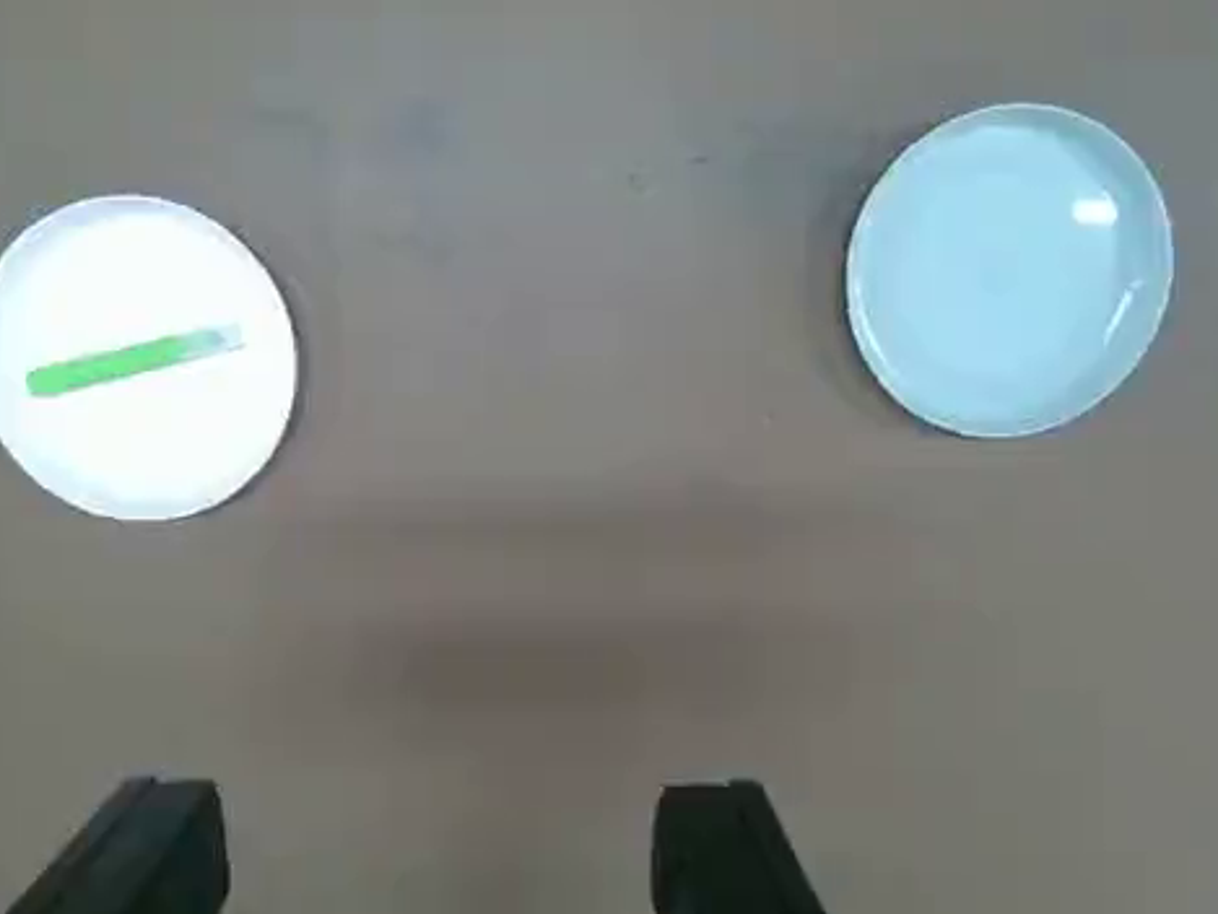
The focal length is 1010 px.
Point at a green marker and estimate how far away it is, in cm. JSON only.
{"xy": [115, 364], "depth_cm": 58.9}
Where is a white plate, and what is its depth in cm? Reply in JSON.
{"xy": [1008, 286], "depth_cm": 57.9}
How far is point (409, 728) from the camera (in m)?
0.63
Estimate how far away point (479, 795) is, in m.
0.64
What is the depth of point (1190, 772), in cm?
63.3
